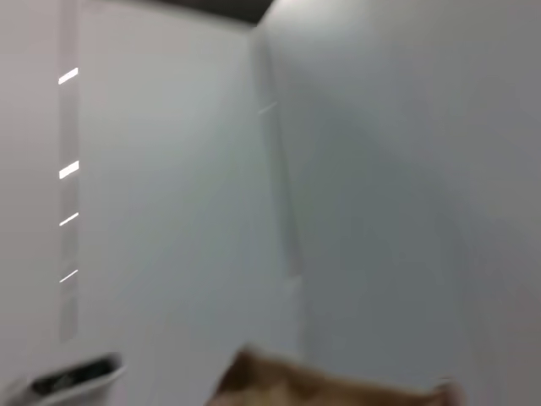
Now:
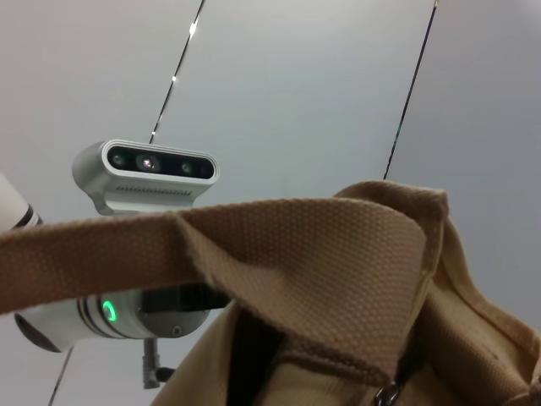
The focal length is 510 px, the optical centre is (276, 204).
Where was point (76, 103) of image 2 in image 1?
out of view
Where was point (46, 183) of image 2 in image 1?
out of view
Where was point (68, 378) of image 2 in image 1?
out of view
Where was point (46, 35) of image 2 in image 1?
out of view
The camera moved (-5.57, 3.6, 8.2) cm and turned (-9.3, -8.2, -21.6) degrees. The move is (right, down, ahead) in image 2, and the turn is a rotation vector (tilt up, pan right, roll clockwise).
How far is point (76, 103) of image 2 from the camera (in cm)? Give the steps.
In image 1: out of view, so can't triangulate
Depth by eye: about 73.8 cm
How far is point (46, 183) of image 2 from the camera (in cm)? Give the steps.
In image 1: out of view, so can't triangulate
Depth by eye: about 72.3 cm
